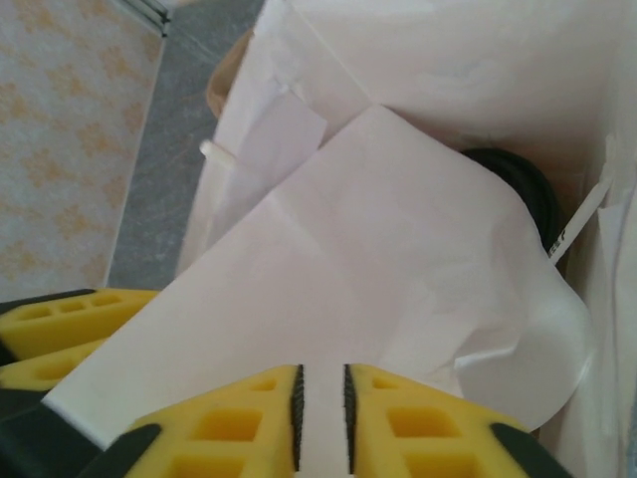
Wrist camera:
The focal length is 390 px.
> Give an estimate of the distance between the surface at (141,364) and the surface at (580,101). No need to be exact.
I get 192 mm.
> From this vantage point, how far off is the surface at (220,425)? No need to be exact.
Looks like 71 mm.
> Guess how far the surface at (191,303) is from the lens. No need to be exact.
137 mm, roughly.
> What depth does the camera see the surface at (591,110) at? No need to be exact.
About 165 mm.
